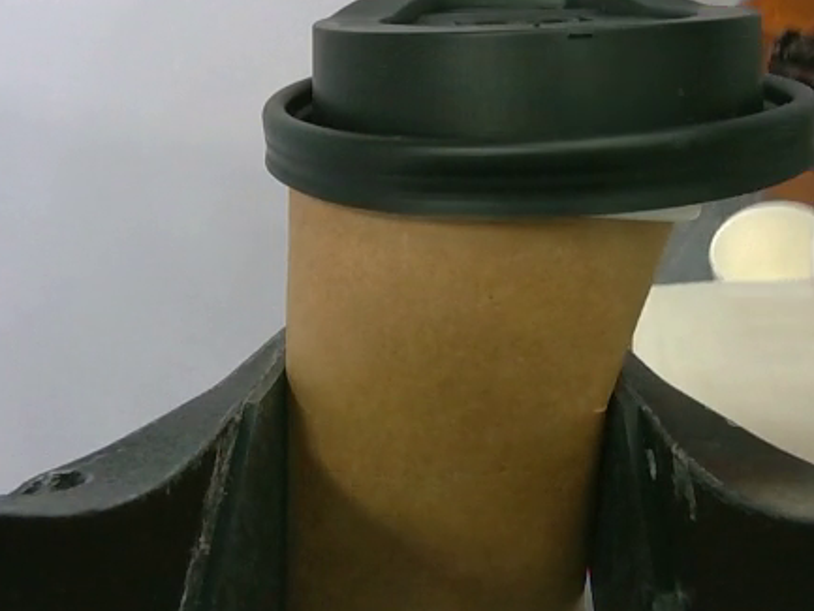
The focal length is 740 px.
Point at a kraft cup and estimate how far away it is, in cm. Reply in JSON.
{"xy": [455, 348], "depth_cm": 9.4}
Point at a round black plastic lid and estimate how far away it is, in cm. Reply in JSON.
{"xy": [472, 100], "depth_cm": 8.4}
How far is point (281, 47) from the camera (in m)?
0.612
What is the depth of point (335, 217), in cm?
9.6
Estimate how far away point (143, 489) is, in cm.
7.1
